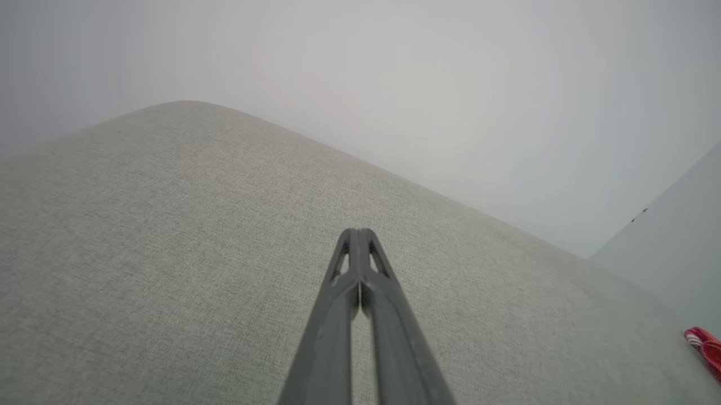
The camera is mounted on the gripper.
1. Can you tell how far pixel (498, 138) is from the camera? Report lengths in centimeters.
61.1 centimeters
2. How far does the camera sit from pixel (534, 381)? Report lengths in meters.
0.232 meters
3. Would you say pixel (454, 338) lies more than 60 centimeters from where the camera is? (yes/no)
no
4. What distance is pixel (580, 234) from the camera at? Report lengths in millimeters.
721 millimeters
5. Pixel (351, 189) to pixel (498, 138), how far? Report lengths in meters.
0.414 meters
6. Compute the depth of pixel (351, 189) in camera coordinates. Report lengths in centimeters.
37.2 centimeters
